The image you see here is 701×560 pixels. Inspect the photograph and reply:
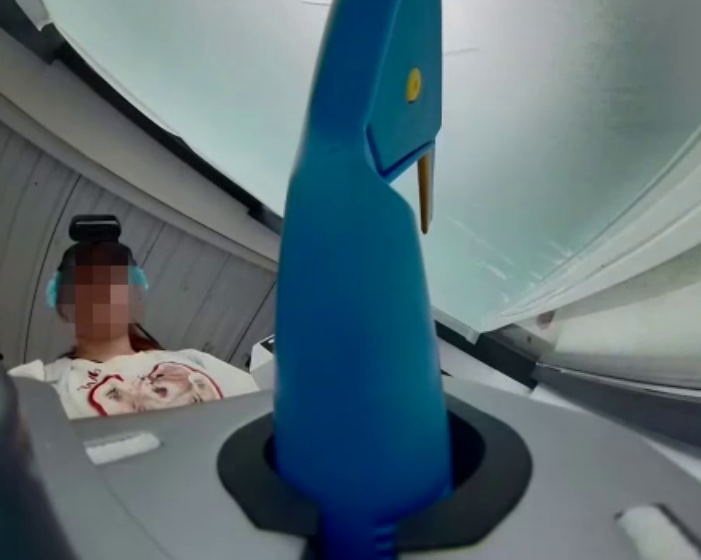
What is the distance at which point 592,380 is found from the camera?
1.562ft

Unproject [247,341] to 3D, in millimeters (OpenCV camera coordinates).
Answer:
(-1335, 804, 3074)

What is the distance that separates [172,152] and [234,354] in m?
2.478

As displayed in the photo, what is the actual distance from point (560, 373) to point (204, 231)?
230.0cm

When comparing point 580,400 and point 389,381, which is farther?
point 580,400

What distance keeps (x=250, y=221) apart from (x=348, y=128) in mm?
2115

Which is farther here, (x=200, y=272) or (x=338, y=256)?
(x=200, y=272)

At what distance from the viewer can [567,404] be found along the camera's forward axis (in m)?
0.586

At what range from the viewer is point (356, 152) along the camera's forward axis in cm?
6.0

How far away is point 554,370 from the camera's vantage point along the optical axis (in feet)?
2.390

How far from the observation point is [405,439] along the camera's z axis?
0.057 meters

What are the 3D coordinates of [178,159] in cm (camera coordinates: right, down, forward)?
(-109.5, -70.9, 126.2)

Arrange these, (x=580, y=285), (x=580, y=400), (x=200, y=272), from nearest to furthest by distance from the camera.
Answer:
1. (x=580, y=285)
2. (x=580, y=400)
3. (x=200, y=272)

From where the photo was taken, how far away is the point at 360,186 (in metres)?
0.059

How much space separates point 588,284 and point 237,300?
9.435ft

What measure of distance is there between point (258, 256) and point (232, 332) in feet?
3.548

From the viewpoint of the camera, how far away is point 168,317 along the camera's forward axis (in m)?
2.027

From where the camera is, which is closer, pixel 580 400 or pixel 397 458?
pixel 397 458

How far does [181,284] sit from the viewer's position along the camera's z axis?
1.992 m

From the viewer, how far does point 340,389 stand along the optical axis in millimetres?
58

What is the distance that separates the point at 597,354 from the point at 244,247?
2.416 metres

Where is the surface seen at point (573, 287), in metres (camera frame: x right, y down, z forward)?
(0.199, 0.012, 0.165)

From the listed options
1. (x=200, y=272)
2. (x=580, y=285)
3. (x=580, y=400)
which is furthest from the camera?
(x=200, y=272)
